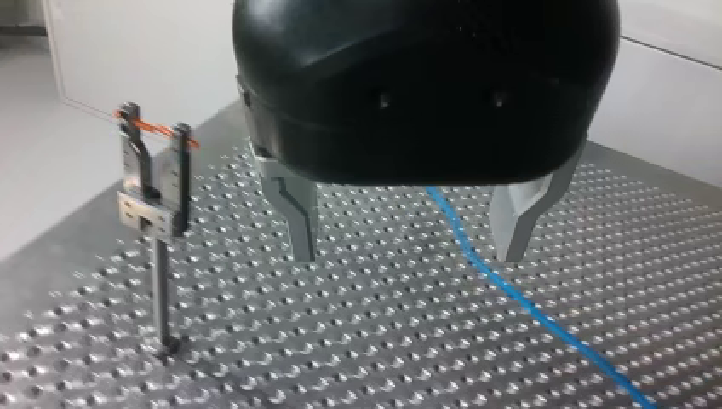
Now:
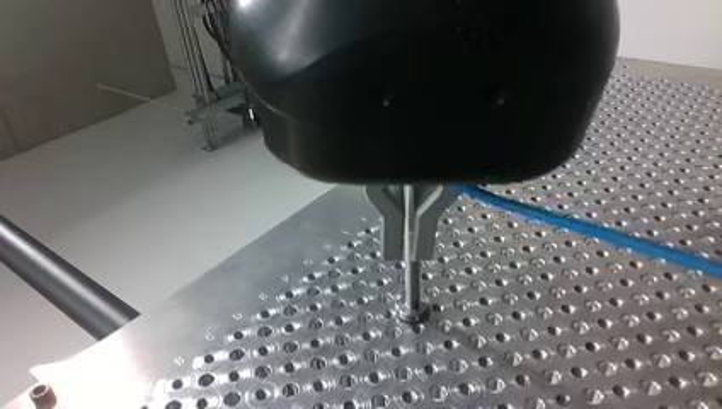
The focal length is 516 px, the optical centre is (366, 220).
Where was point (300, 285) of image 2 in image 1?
[46, 321]
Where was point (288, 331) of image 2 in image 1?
[31, 375]
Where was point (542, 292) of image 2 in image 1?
[280, 317]
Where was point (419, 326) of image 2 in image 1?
[168, 359]
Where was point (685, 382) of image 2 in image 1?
[373, 390]
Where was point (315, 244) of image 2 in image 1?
[64, 272]
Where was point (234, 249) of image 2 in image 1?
out of view
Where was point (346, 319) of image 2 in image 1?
[96, 357]
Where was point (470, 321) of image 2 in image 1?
[217, 349]
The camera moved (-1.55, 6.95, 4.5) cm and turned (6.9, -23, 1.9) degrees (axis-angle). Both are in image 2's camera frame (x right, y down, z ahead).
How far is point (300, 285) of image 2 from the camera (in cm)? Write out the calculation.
In image 1: (46, 321)
Lens distortion: small
With the camera's turn undone = (46, 321) rotated by (-6.9, 23, -1.9) degrees = (285, 375)
Disparity in y = 375 − 285 = 90 px
Pixels from centre = 375 − 220 = 155 px
Depth = (focal length × move down − pixels from centre × move ahead) / disparity = (516 × 6.95 − 155 × 4.5) / 90 = (3586.2 − 697.5) / 90 = 2888.7 / 90 = 32.1 cm
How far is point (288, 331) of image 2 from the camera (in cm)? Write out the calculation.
In image 1: (31, 375)
Lens distortion: small
With the camera's turn undone = (31, 375) rotated by (-6.9, 23, -1.9) degrees = (273, 423)
Disparity in y = 423 − 331 = 92 px
Pixels from centre = 423 − 220 = 203 px
Depth = (focal length × move down − pixels from centre × move ahead) / disparity = (516 × 6.95 − 203 × 4.5) / 92 = (3586.2 − 913.5) / 92 = 2672.7 / 92 = 29.1 cm
